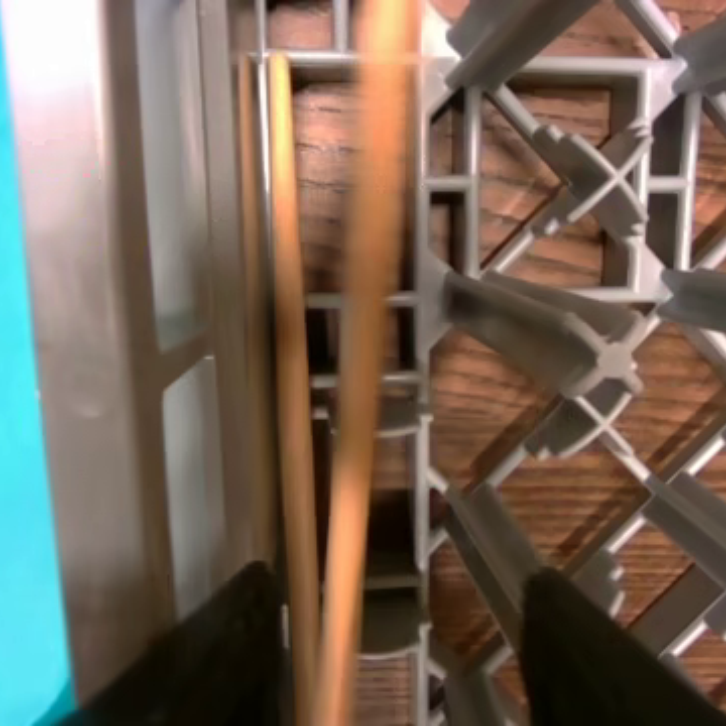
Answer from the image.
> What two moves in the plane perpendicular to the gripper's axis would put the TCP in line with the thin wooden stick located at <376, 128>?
0.2 inches to the left, then 2.3 inches up.
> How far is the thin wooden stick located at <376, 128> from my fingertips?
Roughly 4.1 inches.
